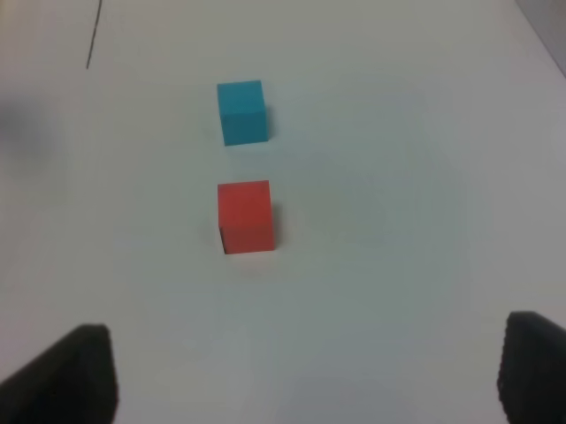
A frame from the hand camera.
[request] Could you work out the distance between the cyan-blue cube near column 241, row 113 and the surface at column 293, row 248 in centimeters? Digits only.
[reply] 12.9
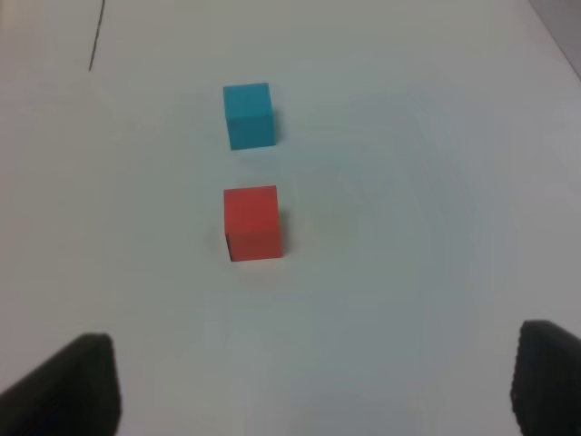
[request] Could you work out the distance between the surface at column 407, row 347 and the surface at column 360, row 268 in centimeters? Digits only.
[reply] 6.9
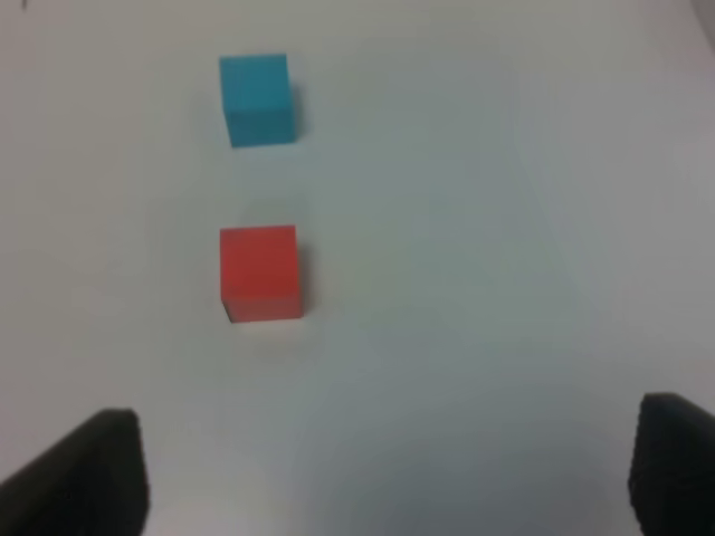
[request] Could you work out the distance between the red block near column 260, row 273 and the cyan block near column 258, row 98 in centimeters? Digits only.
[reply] 11.0
